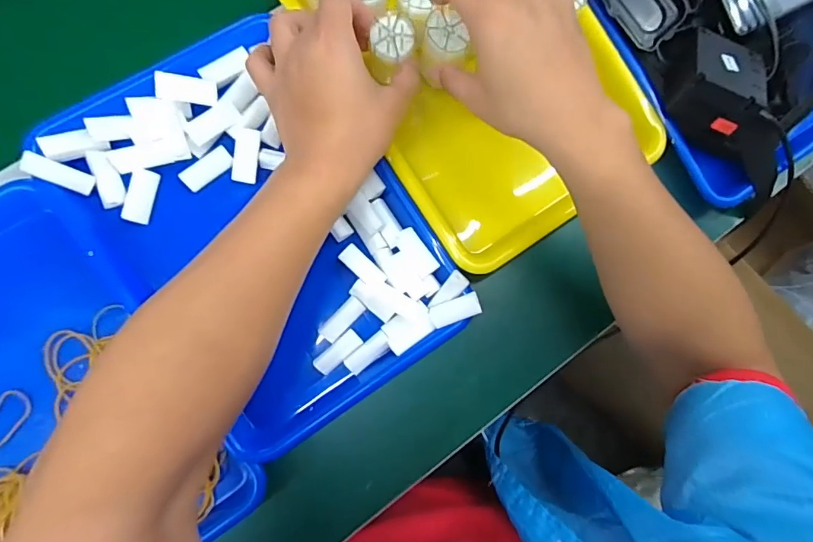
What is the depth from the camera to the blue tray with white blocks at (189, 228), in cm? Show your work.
Edges: (139, 72), (365, 398)
Actual span parallel to the image plane ≈ 36.7 cm
Span in the image = sqrt((365 - 139)^2 + (398 - 72)^2) = 397 px
Focal length ≈ 470 px
Distance = focal length * actual span / span in the image = 470 * 36.7 / 397 = 43.4 cm
